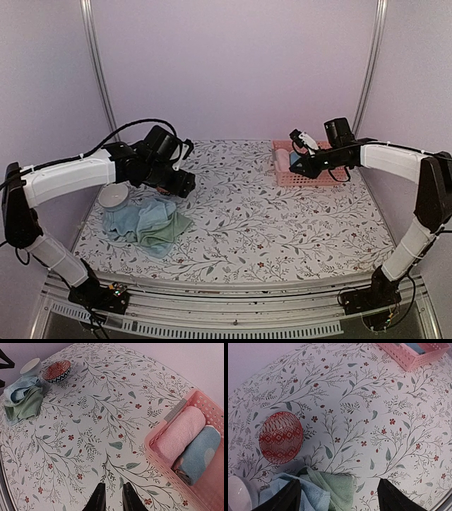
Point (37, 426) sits 33 cm from the camera.
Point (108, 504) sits 22 cm from the camera.
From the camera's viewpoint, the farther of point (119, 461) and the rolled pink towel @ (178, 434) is point (119, 461).
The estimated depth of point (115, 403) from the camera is 33 cm.
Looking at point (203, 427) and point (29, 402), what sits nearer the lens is point (203, 427).
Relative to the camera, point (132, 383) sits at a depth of 37 cm.
